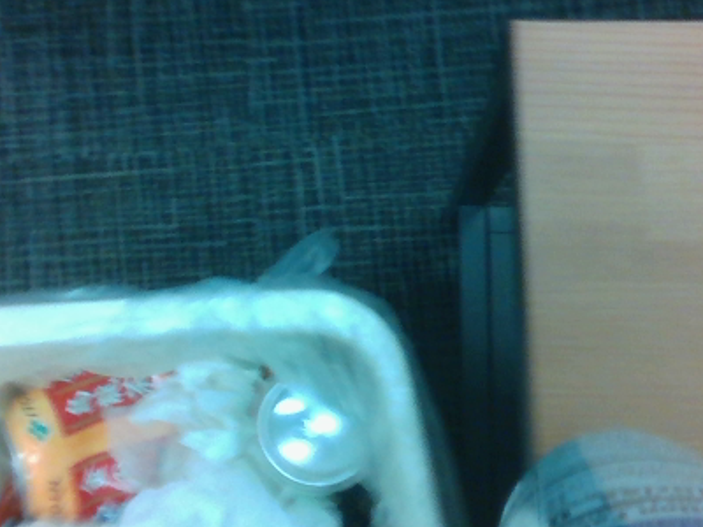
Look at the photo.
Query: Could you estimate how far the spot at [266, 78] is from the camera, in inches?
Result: Looks like 32.0 inches.
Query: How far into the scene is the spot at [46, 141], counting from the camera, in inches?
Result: The camera is 32.0 inches from the spot at [46, 141].
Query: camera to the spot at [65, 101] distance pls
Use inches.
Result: It's roughly 32.1 inches from the lens.
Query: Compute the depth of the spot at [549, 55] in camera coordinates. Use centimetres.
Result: Roughly 31.5 centimetres.
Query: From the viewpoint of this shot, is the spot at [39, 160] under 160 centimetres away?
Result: Yes
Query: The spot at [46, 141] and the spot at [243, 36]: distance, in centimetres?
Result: Just about 16.9 centimetres.
